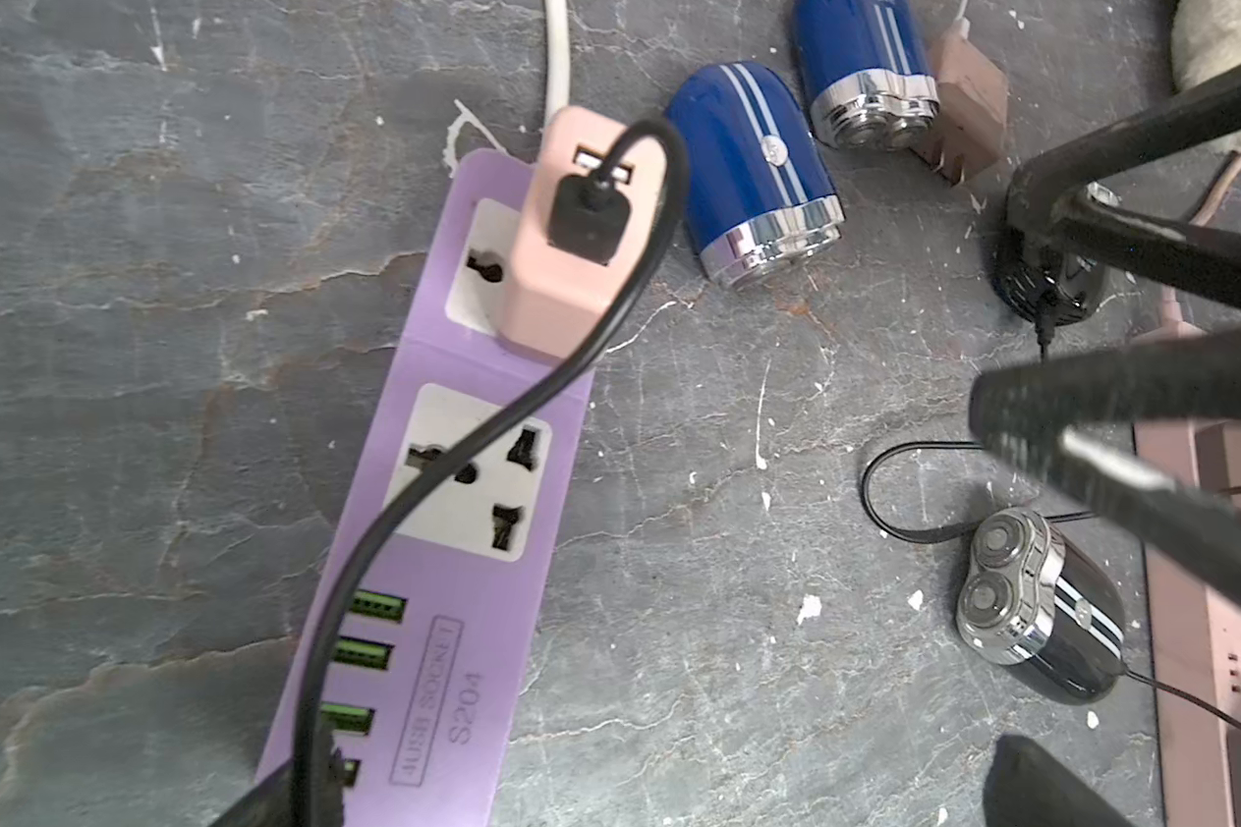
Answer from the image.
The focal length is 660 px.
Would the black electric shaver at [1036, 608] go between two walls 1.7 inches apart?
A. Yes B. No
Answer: B
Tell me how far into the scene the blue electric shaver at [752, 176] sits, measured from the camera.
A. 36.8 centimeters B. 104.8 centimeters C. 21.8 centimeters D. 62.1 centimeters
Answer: C
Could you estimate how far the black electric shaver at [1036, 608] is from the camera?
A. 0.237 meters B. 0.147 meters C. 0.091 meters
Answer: A
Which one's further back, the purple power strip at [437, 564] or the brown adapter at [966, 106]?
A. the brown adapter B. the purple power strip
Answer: A
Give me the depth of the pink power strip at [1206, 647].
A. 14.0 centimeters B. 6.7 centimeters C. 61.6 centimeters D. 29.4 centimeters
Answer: D
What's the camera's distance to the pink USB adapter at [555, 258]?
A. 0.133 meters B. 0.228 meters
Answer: A
